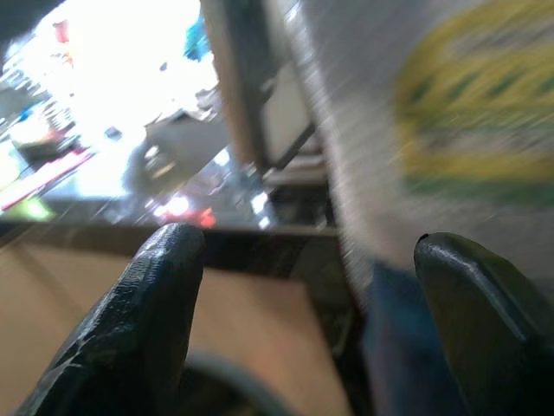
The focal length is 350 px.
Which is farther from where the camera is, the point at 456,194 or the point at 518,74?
the point at 456,194

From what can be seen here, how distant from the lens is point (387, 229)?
20.5cm

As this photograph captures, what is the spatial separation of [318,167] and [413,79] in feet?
1.147

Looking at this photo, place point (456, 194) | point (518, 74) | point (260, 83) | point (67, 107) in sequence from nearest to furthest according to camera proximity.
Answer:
point (518, 74) < point (456, 194) < point (260, 83) < point (67, 107)

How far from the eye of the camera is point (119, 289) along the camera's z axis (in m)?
0.066

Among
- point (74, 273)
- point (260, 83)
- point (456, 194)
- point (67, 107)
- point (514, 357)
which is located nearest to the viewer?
point (514, 357)

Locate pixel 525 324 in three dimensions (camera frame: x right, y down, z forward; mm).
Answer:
(42, 20, 60)

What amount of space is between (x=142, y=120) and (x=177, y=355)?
4.572 feet

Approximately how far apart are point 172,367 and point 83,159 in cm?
127.6

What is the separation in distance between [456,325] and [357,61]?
0.361 feet

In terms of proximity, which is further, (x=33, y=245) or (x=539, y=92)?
(x=33, y=245)

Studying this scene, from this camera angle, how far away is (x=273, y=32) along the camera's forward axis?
0.350m

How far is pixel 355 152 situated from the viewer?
0.179 meters

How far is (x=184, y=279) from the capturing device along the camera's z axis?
8.0 cm

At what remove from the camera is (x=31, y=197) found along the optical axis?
1.003 m

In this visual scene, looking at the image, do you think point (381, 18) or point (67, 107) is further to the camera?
point (67, 107)

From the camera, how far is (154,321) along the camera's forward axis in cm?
6.4

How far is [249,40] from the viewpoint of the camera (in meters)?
0.326

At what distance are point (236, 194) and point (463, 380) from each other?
0.515 meters

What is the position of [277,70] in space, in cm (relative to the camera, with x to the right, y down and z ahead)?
(-0.2, -14.4, 36.6)

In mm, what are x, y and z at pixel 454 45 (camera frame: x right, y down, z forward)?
(62, -57, 122)

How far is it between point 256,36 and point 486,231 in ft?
0.878

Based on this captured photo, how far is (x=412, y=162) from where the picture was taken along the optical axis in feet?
0.538
